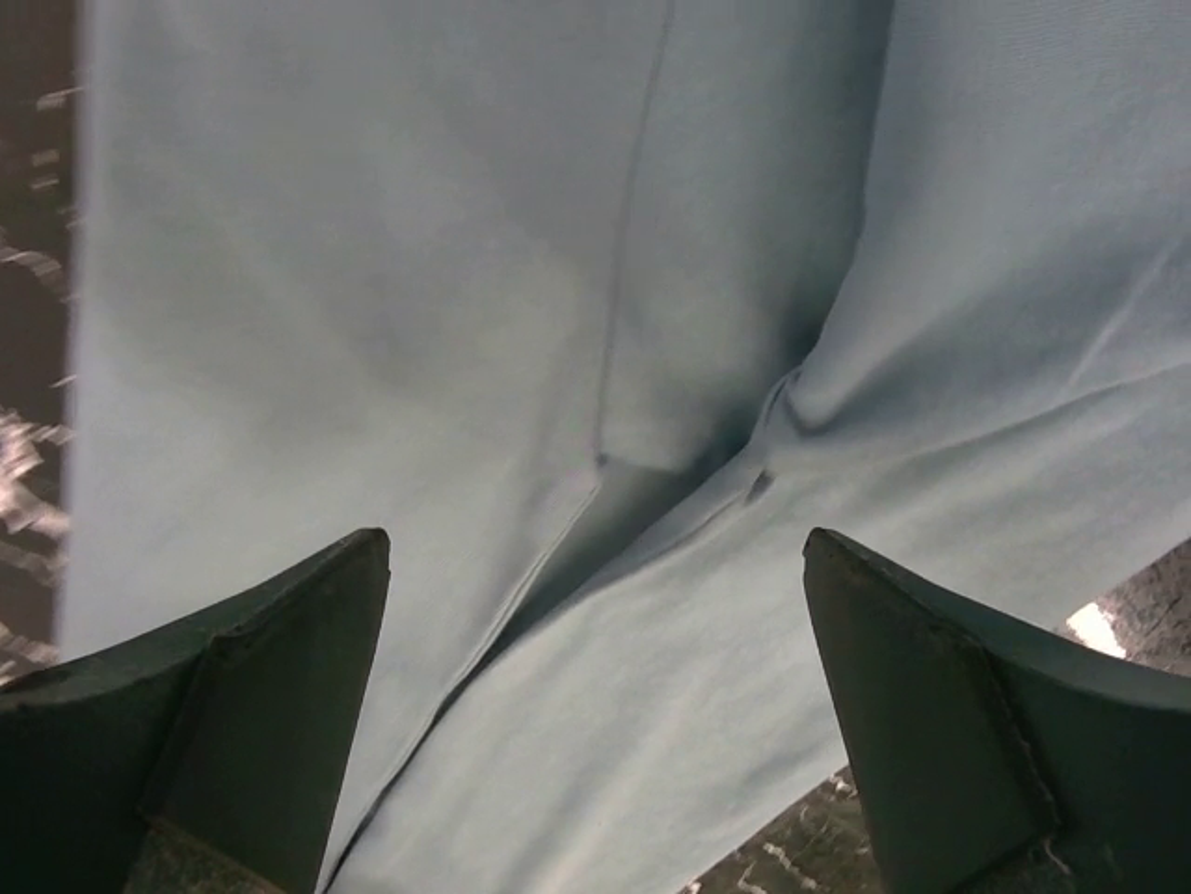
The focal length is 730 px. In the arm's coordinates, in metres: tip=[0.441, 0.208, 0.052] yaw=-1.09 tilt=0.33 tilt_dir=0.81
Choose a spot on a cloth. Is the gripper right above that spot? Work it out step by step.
Cloth: pixel (436, 261)
Where the gripper would land: (608, 477)
Error right in the image ≈ -0.034 m
Error up in the image ≈ 0.051 m
Image right, in the arm's axes = (cos(yaw), sin(yaw)) = (cos(-1.09), sin(-1.09)) = (0.462, -0.887)
Image up, in the arm's axes = (-sin(yaw), cos(yaw)) = (0.887, 0.462)
Move = error right · image right + error up · image up = -0.034 · (0.462, -0.887) + 0.051 · (0.887, 0.462) = (0.030, 0.054) m
New position = tip + move = (0.441, 0.208) + (0.030, 0.054) = (0.471, 0.262) m
Distance to move = √(0.030² + 0.054²) = 0.062 m
Lined up (within 0.02 m)? 0.062 ≥ 0.02, so no
